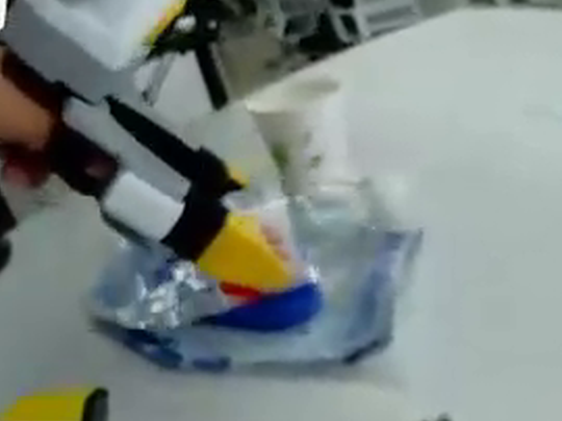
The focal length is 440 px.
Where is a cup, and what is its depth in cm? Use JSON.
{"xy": [300, 113], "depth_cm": 30.3}
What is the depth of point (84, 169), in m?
0.16
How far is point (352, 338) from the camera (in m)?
0.21
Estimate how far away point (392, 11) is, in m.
3.07
